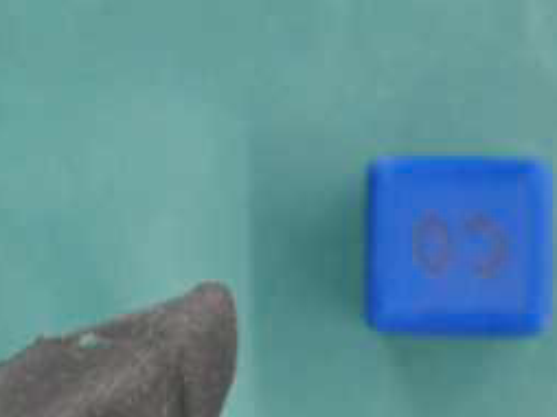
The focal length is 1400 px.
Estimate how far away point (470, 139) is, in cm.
34.3
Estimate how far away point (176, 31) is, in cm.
34.2
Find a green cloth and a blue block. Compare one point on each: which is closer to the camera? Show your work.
Green cloth: at (112, 16), depth ≈ 34.2 cm
Blue block: at (457, 246), depth ≈ 30.1 cm
Comparison: 30.1 < 34.2
Closer: blue block
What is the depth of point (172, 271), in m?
0.342
